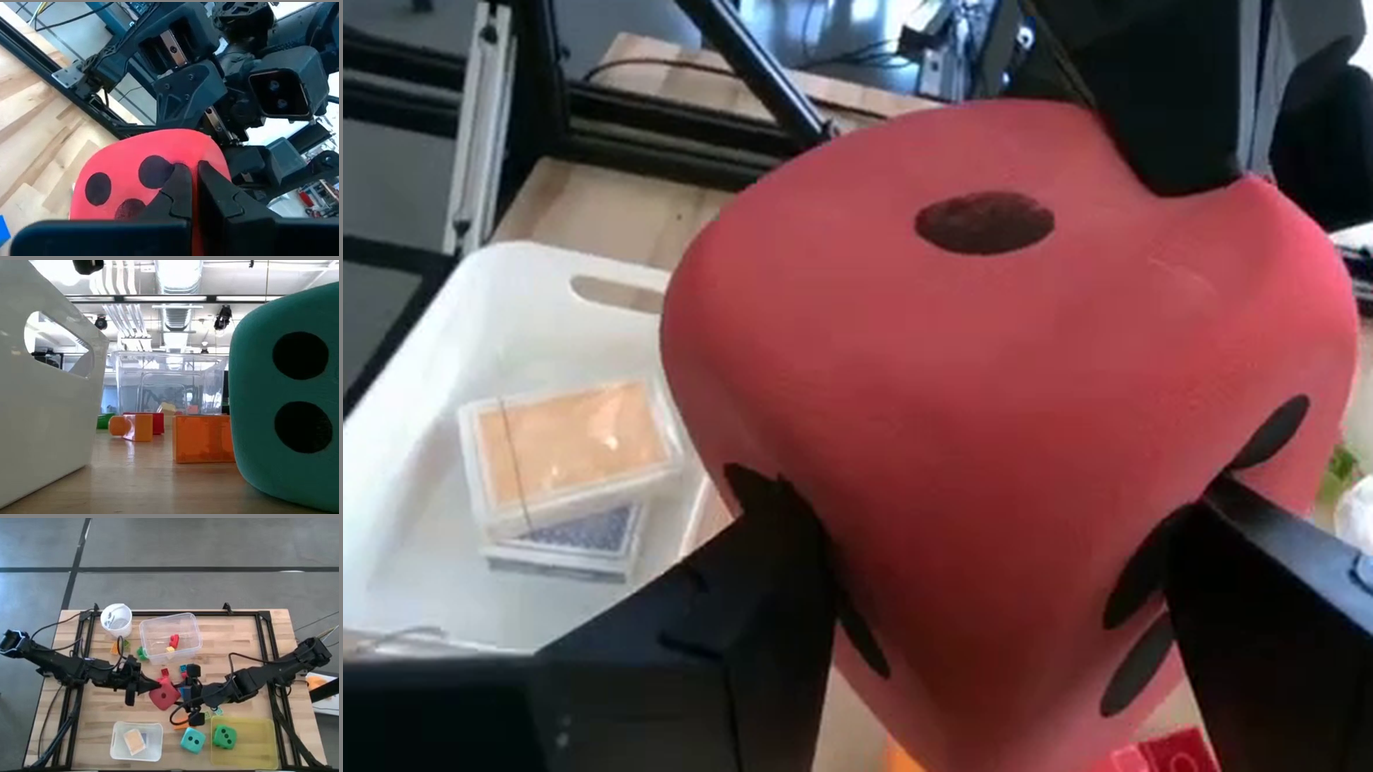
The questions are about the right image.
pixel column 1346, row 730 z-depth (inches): 2.3
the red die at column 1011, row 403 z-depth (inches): 3.0
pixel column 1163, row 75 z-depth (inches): 3.9
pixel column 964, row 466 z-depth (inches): 3.0
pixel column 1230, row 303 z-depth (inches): 3.2
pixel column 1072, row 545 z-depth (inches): 3.0
